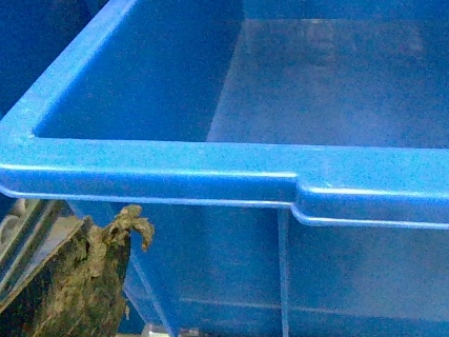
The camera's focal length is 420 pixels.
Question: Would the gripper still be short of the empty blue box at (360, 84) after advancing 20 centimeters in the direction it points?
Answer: Yes

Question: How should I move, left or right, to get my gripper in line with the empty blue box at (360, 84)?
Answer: Right

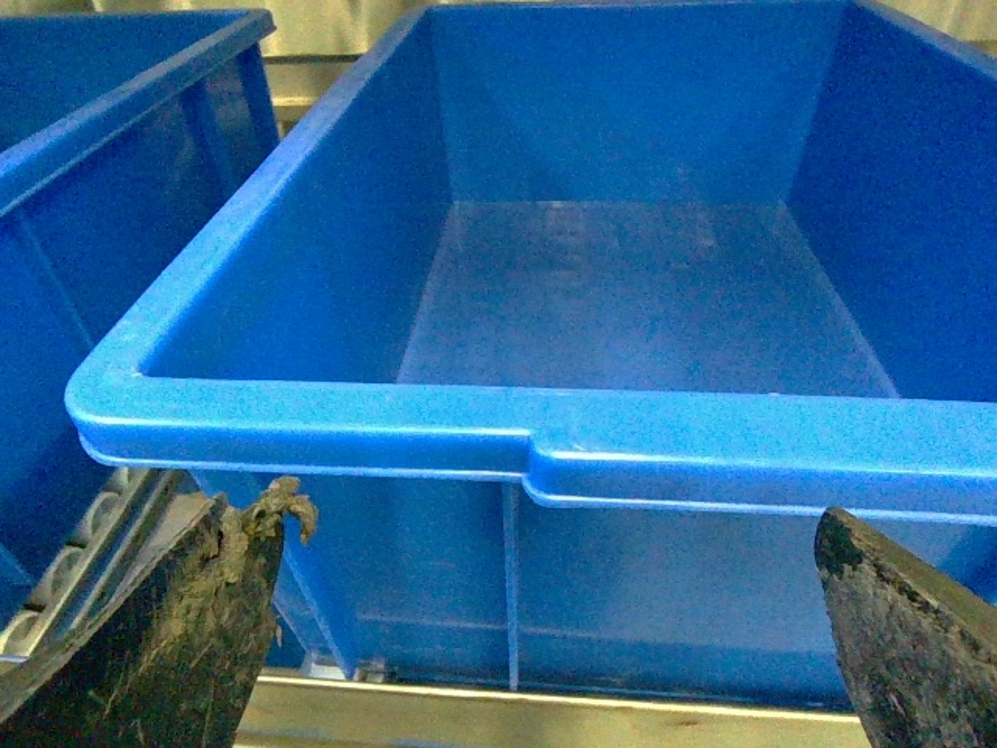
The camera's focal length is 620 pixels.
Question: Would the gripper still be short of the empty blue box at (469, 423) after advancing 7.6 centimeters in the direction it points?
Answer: No

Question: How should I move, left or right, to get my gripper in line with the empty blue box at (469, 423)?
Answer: Left

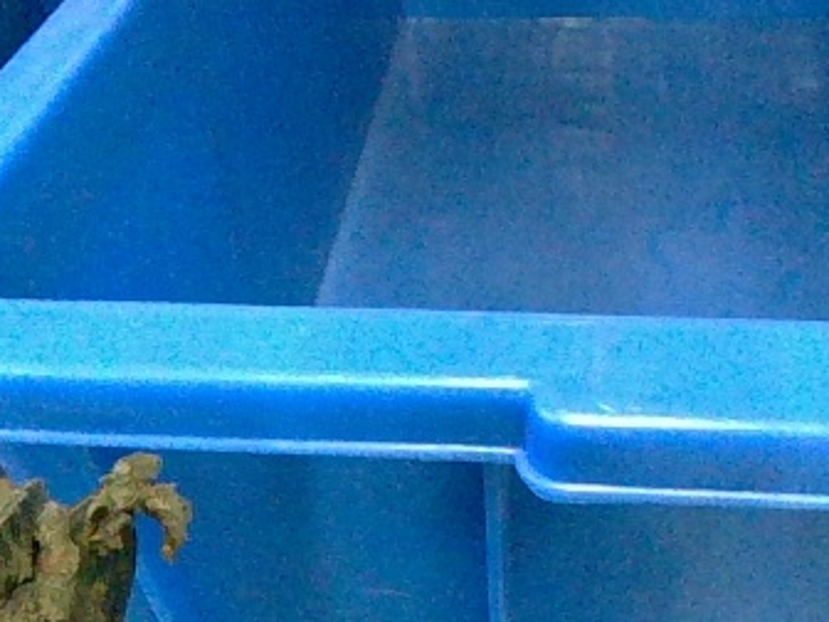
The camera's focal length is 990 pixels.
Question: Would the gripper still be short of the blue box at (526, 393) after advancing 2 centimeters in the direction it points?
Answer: Yes

